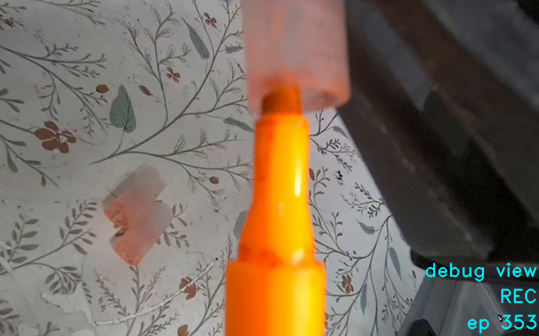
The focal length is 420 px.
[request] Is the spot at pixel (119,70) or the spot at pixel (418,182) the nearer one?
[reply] The spot at pixel (418,182)
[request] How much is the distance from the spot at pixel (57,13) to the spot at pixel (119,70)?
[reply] Approx. 4.4 centimeters
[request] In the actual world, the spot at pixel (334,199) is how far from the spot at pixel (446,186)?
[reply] Approx. 30.9 centimeters
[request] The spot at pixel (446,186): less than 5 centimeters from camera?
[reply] No
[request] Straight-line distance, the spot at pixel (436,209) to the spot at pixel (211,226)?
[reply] Approx. 20.2 centimeters
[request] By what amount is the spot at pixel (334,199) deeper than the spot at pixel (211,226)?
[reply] Approx. 11.7 centimeters
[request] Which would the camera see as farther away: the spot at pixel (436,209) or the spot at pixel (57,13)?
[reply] The spot at pixel (57,13)
